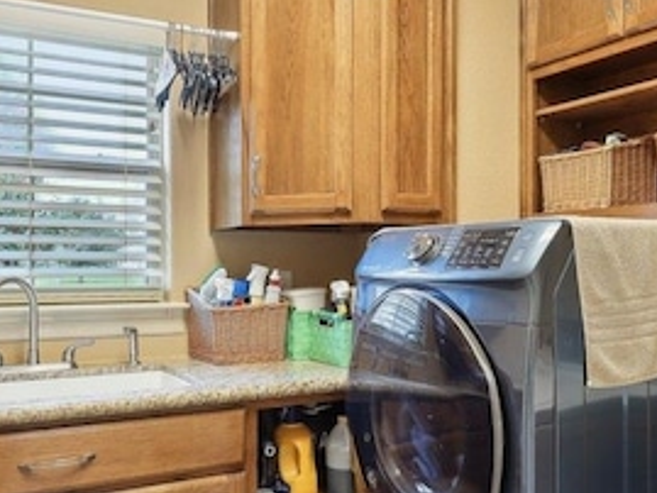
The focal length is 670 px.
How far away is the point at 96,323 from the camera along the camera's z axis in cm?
217

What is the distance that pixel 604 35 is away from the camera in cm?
208

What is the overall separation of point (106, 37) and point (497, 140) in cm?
136

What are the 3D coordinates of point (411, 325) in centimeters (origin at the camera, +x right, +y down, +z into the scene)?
(19, 18, 154)

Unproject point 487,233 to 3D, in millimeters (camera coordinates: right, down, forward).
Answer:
(330, -26, 1420)

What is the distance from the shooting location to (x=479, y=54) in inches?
91.6

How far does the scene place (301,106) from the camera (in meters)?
2.15

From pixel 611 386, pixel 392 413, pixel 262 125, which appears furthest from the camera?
pixel 262 125

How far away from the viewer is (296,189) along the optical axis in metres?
2.14

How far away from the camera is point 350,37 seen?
2119mm

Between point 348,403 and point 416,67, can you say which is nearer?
point 348,403

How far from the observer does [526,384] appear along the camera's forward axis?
126 centimetres

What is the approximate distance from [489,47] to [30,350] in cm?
179

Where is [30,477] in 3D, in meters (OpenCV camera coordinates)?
(-0.67, 0.52, 1.48)

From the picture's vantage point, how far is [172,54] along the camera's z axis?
2.10 m

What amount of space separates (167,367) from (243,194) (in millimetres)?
611

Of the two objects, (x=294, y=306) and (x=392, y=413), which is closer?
(x=392, y=413)

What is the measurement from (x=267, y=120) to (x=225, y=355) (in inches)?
30.0

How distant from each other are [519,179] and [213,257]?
1112mm

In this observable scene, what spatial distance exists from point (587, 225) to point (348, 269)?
1.36 m

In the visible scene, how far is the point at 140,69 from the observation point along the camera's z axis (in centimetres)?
231

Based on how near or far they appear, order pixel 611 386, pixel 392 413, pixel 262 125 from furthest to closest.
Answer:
pixel 262 125, pixel 392 413, pixel 611 386

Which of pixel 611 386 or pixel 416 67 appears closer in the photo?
pixel 611 386
